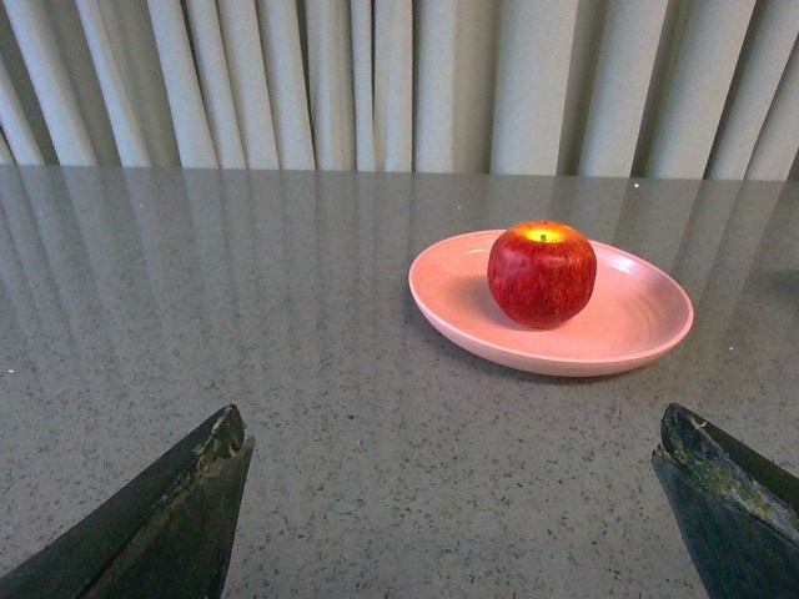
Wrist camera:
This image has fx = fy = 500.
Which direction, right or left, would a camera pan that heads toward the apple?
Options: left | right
right

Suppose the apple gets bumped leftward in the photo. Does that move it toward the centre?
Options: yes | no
yes

